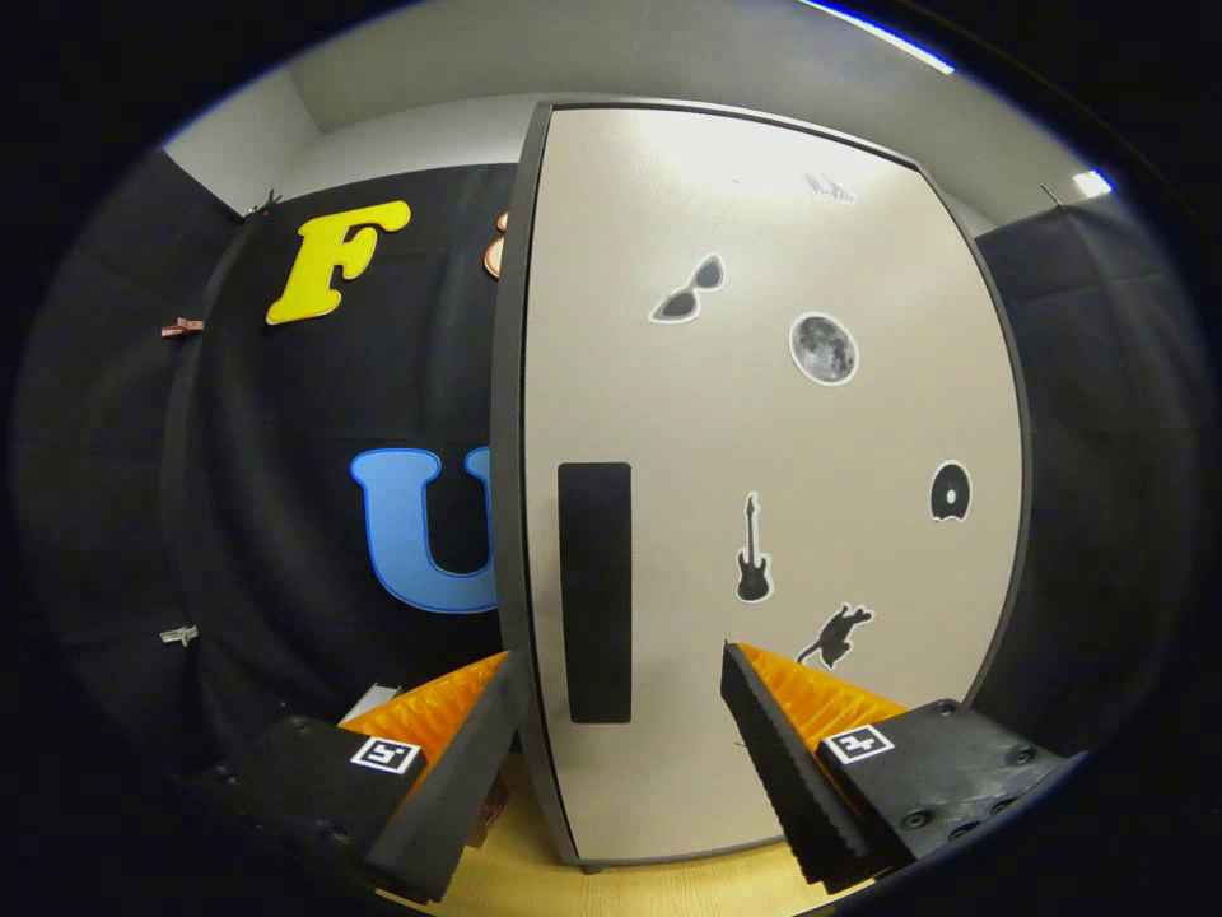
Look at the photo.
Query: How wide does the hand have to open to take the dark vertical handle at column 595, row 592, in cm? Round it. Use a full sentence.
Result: The width across the dark vertical handle at column 595, row 592 works out to 4 centimeters.
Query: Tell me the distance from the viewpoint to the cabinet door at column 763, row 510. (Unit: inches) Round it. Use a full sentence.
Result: Along the camera's viewing axis, the cabinet door at column 763, row 510 is 8 inches out.
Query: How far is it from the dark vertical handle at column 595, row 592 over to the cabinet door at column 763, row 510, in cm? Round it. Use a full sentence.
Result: Between the dark vertical handle at column 595, row 592 and the cabinet door at column 763, row 510, the distance is 10 centimeters.
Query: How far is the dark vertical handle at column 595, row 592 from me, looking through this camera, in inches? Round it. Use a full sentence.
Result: The distance between the lens and the dark vertical handle at column 595, row 592 is 8 inches.
